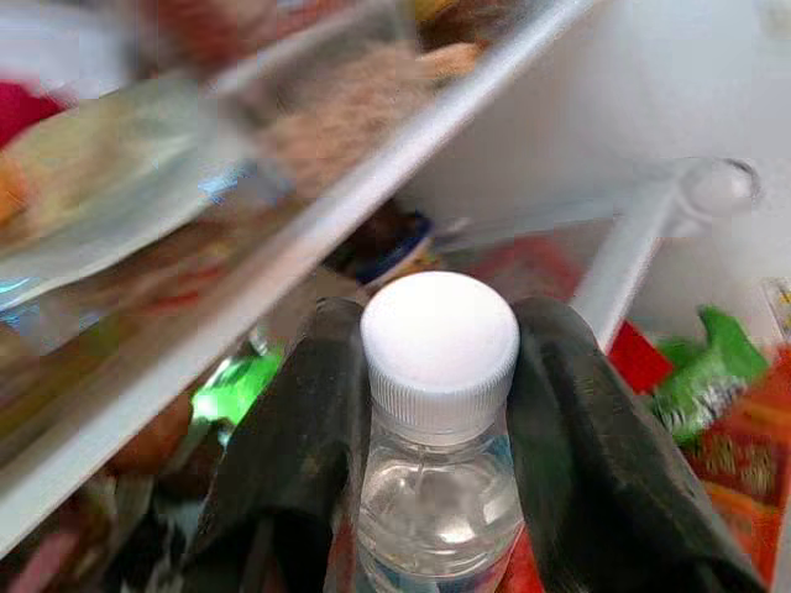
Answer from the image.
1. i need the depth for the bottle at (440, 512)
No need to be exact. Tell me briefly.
10 cm from the camera.
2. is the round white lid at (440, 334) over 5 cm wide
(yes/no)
no
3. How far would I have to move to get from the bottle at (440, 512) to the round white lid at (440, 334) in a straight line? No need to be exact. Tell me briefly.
Roughly 4 cm in a straight line.
